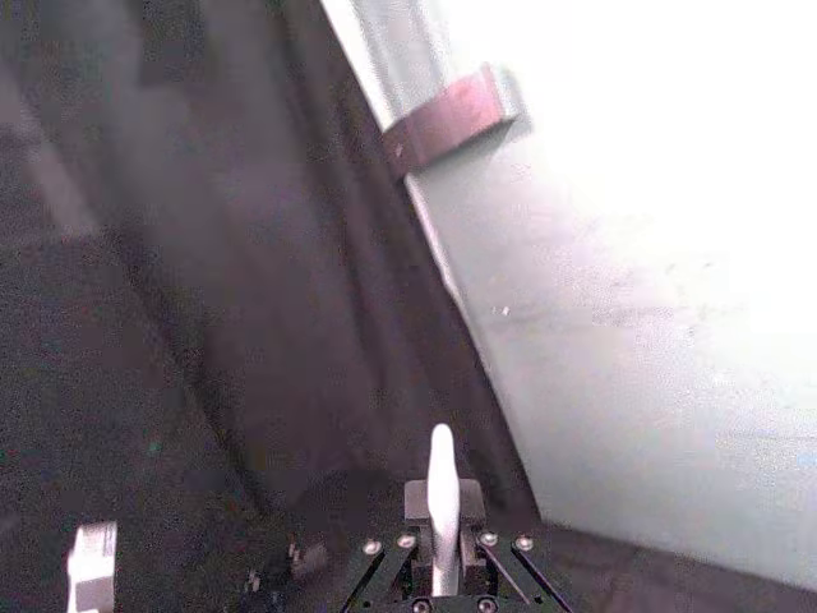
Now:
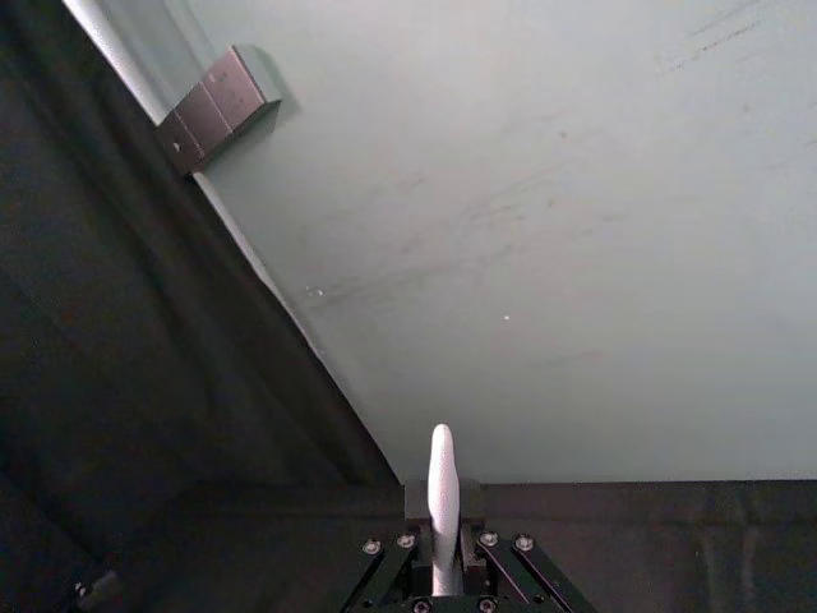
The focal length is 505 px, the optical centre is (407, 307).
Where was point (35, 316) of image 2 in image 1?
[254, 287]
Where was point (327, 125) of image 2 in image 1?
[558, 149]
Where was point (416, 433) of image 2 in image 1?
[568, 473]
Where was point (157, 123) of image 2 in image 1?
[385, 128]
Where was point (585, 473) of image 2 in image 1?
[775, 568]
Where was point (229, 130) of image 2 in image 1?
[454, 141]
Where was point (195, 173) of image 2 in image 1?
[408, 177]
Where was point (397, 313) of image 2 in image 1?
[586, 347]
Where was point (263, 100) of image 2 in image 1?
[502, 116]
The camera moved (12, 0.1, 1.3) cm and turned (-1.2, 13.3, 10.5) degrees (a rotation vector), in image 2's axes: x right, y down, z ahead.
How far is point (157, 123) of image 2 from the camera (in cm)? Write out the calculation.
Same point in image 1: (385, 128)
Lens distortion: small
Corrected for the turn = (385, 128) rotated by (1.2, -13.3, -10.5) degrees = (228, 126)
Shift in x = 228 - 157 = 71 px
Pixels from centre = 228 - 407 = -179 px
Depth = (focal length × move right - pixels from centre × move ahead) / shift = (505 × 12 - (-179) × 1.3) / 71 = (6060 - (-232.7)) / 71 = 6292.7 / 71 = 88.6 cm
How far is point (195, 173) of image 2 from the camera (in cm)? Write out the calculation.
Same point in image 1: (408, 177)
Lens distortion: small
Corrected for the turn = (408, 177) rotated by (1.2, -13.3, -10.5) degrees = (263, 174)
Shift in x = 263 - 195 = 68 px
Pixels from centre = 263 - 407 = -144 px
Depth = (focal length × move right - pixels from centre × move ahead) / shift = (505 × 12 - (-144) × 1.3) / 68 = (6060 - (-187.2)) / 68 = 6247.2 / 68 = 91.9 cm
